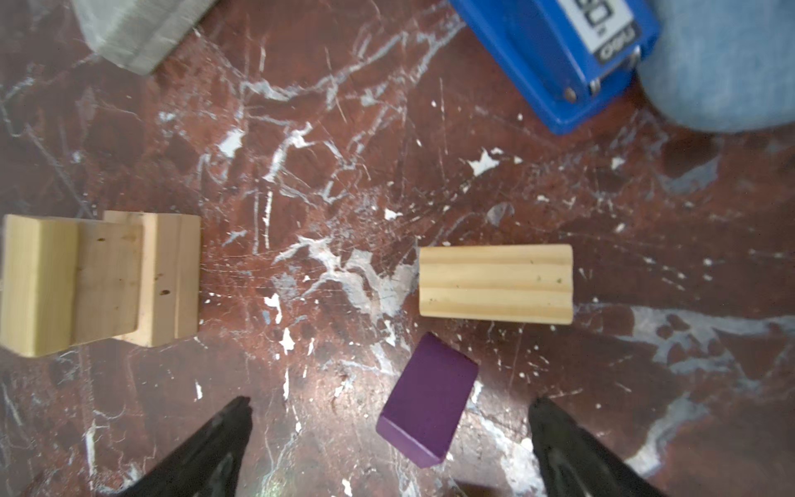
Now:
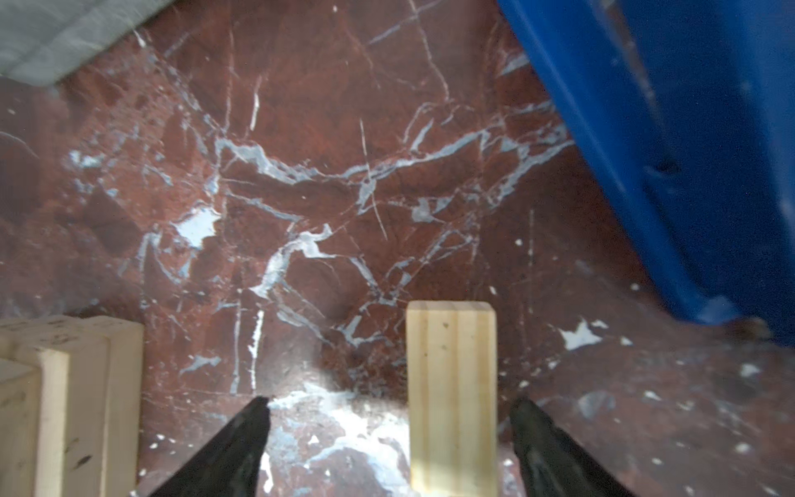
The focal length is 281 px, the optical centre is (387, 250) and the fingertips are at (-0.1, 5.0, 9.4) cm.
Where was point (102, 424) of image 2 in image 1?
[176, 273]
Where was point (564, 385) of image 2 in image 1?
[475, 203]
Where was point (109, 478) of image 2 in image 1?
[180, 316]
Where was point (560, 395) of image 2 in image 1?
[473, 212]
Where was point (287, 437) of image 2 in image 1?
[289, 279]
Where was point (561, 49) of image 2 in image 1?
out of view
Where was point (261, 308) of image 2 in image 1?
[270, 189]
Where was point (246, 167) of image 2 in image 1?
[258, 96]
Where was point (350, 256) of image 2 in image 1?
[323, 140]
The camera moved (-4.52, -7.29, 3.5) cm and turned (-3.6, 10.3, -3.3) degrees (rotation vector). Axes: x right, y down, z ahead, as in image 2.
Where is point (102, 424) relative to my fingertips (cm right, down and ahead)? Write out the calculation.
In image 1: (176, 273)
Lens distortion: small
Corrected for the turn = (176, 273) rotated by (3.6, -10.3, 3.3) degrees = (83, 242)
Disparity in y = 242 - 424 = -182 px
Pixels from centre = 242 - 250 = -8 px
Depth = (focal length * move down - pixels from centre * move ahead) / disparity = (281 * (-7.29) - (-8) * 3.5) / (-182) = (-2048.49 - (-28)) / (-182) = -2020.49 / (-182) = 11.1 cm
Right of the camera: about -11.3 cm
Down from the camera: about 6.5 cm
From the fingertips = (right, down, depth) - fingertips = (-11.3, 6.5, 11.1) - (-0.1, 5.0, 9.4) = (-11.2, 1.5, 1.7) cm
Is that point where the fingertips would close? no
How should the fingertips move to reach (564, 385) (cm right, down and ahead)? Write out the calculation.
In image 1: (475, 203)
Lens distortion: small
Corrected for the turn = (475, 203) rotated by (3.6, -10.3, 3.3) degrees = (426, 190)
Disparity in y = 190 - 385 = -195 px
Pixels from centre = 190 - 250 = -60 px
Depth = (focal length * move down - pixels from centre * move ahead) / disparity = (281 * (-7.29) - (-60) * 3.5) / (-195) = (-2048.49 - (-210)) / (-195) = -1838.49 / (-195) = 9.4 cm
Right of the camera: about 6.0 cm
Down from the camera: about 4.3 cm
From the fingertips = (right, down, depth) - fingertips = (6.0, 4.3, 9.4) - (-0.1, 5.0, 9.4) = (6.1, -0.7, 0.0) cm
Is that point where the fingertips would close? no
